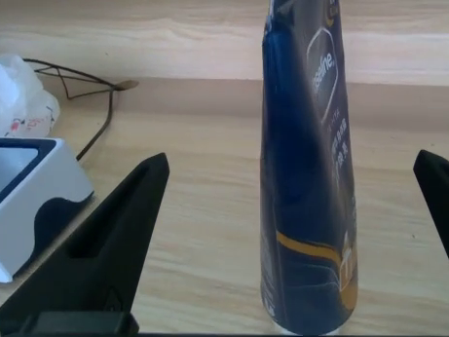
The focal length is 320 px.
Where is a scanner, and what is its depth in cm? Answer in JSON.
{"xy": [4, 205], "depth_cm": 24.3}
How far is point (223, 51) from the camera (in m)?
0.526
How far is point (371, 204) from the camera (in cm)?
28.9
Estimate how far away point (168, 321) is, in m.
0.221
